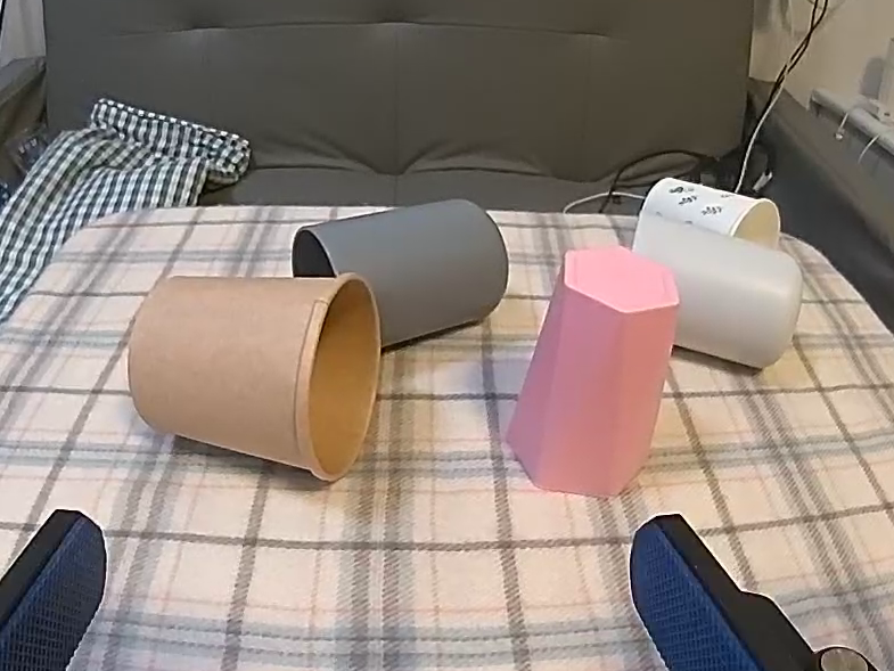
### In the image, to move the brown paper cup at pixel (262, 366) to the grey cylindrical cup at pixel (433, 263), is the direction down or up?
up

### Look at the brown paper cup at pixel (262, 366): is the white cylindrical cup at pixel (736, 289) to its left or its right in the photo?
right

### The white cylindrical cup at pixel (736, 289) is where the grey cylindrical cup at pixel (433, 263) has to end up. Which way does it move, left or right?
right

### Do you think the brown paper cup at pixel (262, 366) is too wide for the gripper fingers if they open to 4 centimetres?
Yes

